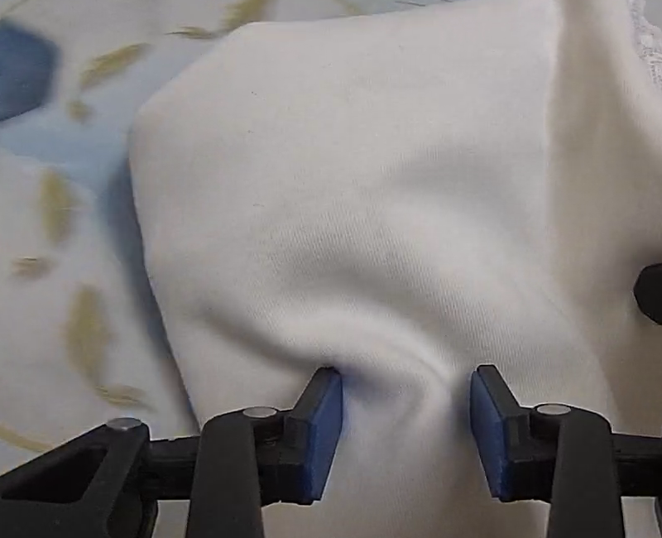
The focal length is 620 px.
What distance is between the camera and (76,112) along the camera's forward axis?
26.0cm

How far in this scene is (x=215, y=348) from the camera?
6.81 inches

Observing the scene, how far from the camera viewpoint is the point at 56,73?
0.268 m

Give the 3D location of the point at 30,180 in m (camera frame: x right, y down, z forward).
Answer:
(-0.132, -0.036, 0.245)

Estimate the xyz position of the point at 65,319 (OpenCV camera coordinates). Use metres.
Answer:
(-0.104, 0.020, 0.225)

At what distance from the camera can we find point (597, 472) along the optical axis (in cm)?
8.2

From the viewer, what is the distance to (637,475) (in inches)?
3.64

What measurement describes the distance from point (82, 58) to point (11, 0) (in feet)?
0.246

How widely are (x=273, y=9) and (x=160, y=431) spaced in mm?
205

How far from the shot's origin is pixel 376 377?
0.159m

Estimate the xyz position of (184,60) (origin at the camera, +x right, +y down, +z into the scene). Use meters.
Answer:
(-0.070, -0.096, 0.274)

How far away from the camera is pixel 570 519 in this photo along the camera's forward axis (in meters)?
0.072

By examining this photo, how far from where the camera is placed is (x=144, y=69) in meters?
0.271

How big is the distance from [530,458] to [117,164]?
211 millimetres

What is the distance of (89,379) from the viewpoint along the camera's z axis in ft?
0.712

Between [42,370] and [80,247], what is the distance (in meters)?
0.051
